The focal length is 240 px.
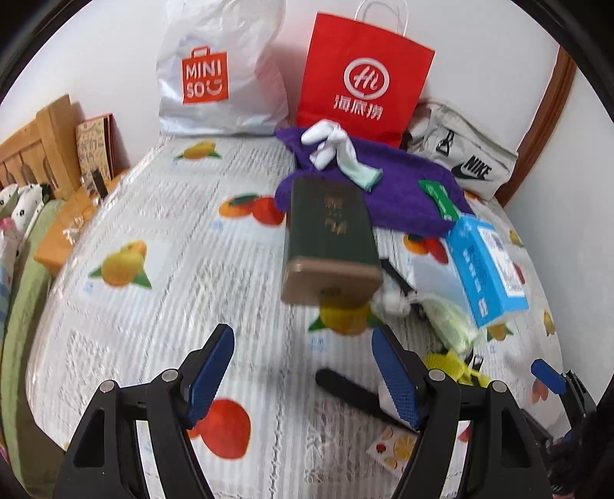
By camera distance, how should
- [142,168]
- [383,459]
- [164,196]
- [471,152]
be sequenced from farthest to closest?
[471,152]
[142,168]
[164,196]
[383,459]

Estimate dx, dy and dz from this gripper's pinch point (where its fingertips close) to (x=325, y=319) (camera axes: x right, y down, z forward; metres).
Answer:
(0.021, 0.015, 0.089)

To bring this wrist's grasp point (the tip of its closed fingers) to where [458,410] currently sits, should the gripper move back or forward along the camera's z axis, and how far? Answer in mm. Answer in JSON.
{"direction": "back", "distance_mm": 78}

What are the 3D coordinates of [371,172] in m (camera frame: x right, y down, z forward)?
(0.113, -0.155, 0.356)

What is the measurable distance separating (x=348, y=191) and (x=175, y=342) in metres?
0.224

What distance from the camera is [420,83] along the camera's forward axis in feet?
1.011

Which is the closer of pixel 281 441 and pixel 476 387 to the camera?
pixel 476 387

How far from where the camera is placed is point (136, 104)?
0.407 metres

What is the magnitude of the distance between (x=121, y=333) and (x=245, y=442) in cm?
14.7

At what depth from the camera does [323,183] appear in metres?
0.237

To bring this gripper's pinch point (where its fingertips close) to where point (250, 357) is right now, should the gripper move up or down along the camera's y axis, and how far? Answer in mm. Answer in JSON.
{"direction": "down", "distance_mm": 42}

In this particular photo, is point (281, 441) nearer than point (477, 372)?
Yes

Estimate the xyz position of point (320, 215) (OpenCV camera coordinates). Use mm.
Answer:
(16, -46, 208)

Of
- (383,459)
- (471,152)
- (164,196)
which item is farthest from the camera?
(471,152)

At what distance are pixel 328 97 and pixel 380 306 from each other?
15.32 inches

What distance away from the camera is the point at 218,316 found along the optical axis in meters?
0.199

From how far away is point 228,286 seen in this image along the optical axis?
0.219 metres

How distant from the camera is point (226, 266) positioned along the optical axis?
23.1cm

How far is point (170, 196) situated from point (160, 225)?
5.5 cm

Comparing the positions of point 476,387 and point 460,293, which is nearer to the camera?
point 476,387

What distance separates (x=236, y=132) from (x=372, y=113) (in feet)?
0.871

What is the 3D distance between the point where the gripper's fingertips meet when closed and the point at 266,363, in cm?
7.8

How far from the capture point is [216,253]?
238mm

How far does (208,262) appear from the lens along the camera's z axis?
0.229 metres

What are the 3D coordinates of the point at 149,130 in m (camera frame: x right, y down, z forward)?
(-0.439, -0.388, 0.482)

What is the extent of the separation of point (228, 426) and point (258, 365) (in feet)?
0.193

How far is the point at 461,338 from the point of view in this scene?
0.208 m
